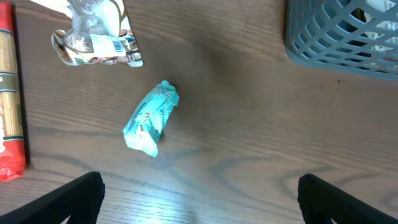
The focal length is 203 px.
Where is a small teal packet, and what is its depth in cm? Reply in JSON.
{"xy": [151, 117], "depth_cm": 29.6}
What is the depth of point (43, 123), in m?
0.327
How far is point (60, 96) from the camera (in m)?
0.337
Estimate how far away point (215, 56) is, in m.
0.376
